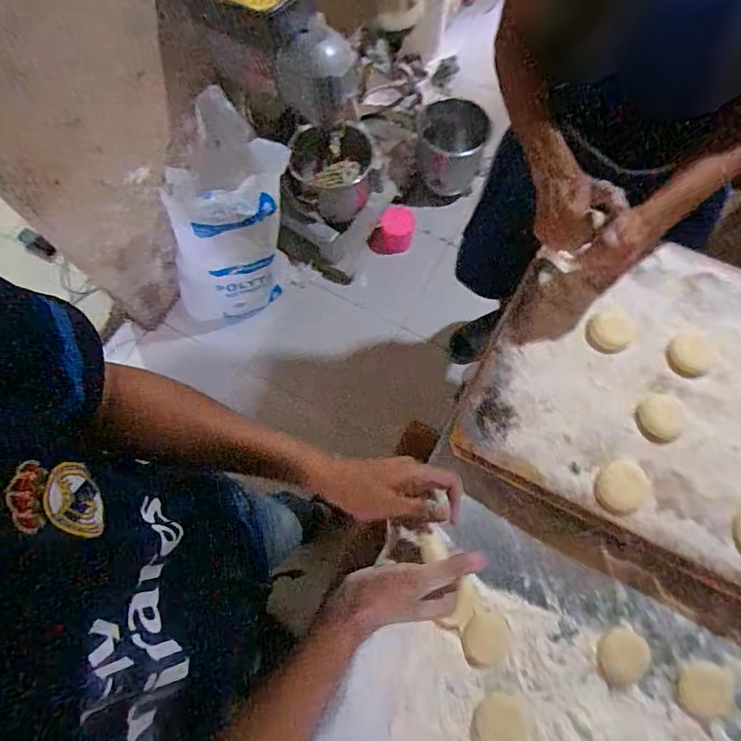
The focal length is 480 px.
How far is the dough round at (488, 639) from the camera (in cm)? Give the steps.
Endpoints: (484, 610), (484, 668)
Actual size: about 7.3 cm
Size in the image = 668 - 610 = 58 px
Distance = focal length * actual size / size in the image = 480 * 7.3 / 58 = 60.4 cm
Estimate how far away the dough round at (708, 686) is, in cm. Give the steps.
Endpoints: (705, 660), (705, 719)
Actual size: about 7.2 cm
Size in the image = 719 - 660 = 59 px
Distance = focal length * actual size / size in the image = 480 * 7.2 / 59 = 58.6 cm
